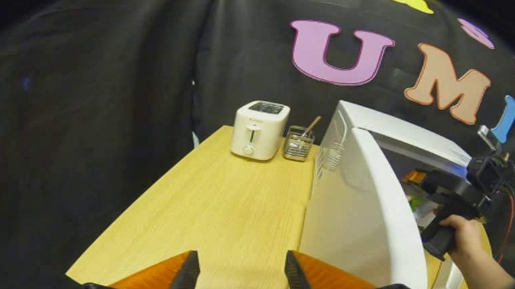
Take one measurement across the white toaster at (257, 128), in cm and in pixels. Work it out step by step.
Actual span ≈ 13.9 cm
Opposite edges: (234, 123), (282, 135)
Span in pixels = sqrt((282 - 234)^2 + (135 - 123)^2) = 49 px
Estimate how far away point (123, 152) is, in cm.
56.9
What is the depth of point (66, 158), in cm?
39.2
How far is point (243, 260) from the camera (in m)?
0.344
